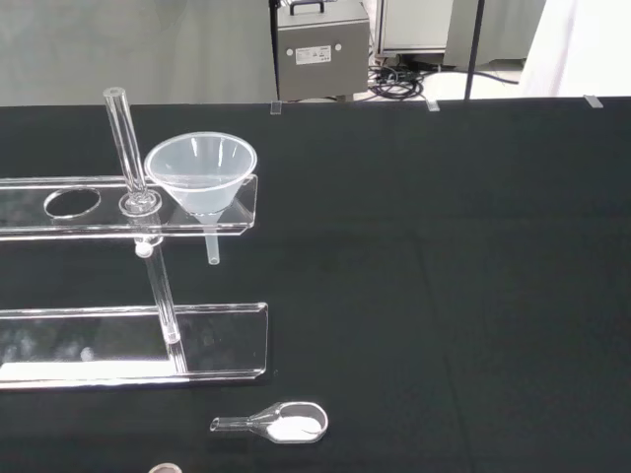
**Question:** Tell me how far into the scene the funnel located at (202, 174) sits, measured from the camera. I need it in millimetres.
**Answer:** Around 525 mm.

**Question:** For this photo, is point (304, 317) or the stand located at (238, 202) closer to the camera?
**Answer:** The stand located at (238, 202).

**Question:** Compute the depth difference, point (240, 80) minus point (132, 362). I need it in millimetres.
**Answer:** Around 1197 mm.

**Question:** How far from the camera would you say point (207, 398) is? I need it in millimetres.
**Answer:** Around 584 mm.

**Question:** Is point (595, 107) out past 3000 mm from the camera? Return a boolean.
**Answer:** False

